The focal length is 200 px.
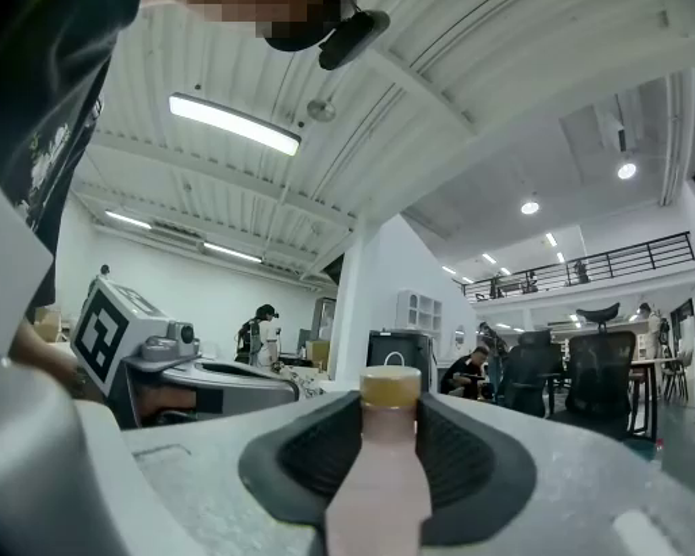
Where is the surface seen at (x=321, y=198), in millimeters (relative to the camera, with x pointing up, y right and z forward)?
(1060, -367, 2672)

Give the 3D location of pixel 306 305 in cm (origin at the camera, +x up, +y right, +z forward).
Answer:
(-71.2, -110.8, 544.8)

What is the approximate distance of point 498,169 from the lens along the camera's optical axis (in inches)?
168.81

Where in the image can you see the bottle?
[377,494]

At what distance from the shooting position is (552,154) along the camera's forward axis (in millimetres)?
3126

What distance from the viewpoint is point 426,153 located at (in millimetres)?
1631

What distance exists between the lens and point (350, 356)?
2.042 m

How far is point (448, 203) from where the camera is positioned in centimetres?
611.0

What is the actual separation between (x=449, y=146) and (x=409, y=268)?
8.812 feet

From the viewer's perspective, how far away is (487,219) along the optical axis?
6.127 m

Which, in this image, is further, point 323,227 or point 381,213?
point 323,227

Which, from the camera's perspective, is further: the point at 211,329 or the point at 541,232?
the point at 541,232

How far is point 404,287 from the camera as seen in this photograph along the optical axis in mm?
3731

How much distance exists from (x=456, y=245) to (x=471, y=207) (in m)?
2.325

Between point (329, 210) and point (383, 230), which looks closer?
point (329, 210)

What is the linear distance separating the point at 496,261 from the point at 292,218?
28.708 feet

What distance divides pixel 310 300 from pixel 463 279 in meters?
7.542

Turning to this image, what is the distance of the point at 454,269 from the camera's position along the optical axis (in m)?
9.140
